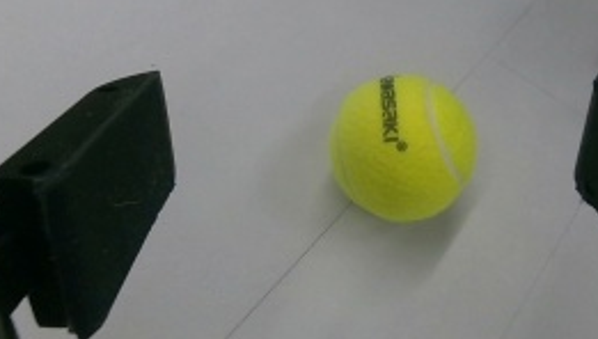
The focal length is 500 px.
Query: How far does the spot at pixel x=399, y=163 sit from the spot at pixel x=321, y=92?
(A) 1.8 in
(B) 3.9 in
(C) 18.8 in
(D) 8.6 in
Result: (B)
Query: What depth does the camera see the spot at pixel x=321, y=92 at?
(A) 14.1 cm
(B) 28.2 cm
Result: (B)
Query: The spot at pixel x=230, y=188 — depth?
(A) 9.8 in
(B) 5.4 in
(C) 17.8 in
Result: (A)
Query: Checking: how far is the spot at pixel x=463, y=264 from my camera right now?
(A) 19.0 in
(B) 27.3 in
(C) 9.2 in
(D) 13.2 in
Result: (C)
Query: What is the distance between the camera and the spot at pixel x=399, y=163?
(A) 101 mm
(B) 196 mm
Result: (B)
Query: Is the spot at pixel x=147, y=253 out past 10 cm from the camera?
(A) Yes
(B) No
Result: (A)
